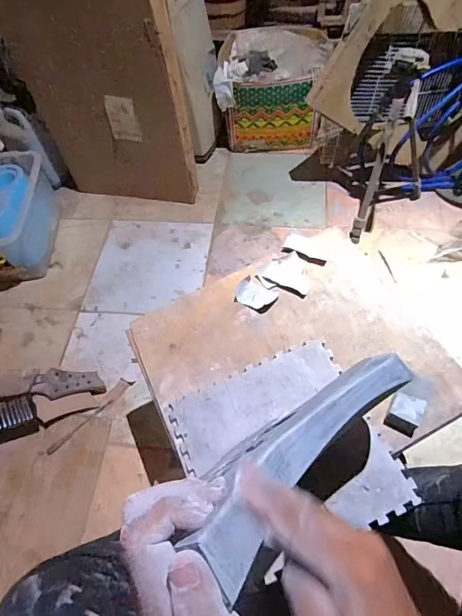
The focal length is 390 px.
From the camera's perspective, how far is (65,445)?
1076 millimetres

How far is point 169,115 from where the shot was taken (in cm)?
123.4

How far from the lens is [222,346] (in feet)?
2.48

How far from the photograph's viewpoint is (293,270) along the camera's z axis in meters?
0.82

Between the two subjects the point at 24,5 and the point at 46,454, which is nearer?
the point at 46,454

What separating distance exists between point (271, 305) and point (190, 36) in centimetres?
101.1

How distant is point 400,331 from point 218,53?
130.3cm

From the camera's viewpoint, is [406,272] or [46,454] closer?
[46,454]

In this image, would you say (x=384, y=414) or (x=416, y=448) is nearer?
(x=384, y=414)

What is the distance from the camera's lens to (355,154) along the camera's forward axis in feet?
4.34

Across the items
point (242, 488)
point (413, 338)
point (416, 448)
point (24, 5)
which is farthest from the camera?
point (24, 5)

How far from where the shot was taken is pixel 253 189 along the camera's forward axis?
4.968 ft

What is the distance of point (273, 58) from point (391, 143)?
1.791 ft

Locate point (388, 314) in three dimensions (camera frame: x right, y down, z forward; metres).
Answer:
(0.301, 0.012, 0.750)

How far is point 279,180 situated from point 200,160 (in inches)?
12.82

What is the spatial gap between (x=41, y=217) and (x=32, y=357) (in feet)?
1.64

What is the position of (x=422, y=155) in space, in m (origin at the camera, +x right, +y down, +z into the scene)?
(0.651, -0.518, 1.338)

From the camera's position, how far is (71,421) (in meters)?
1.10

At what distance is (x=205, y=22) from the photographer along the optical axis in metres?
1.34

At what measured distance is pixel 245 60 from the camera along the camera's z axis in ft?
4.78

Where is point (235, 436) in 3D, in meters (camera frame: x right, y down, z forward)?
(0.007, 0.214, 0.655)

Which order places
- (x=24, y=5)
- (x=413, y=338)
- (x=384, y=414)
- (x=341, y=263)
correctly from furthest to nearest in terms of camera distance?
1. (x=24, y=5)
2. (x=341, y=263)
3. (x=413, y=338)
4. (x=384, y=414)

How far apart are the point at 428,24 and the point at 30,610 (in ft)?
5.01
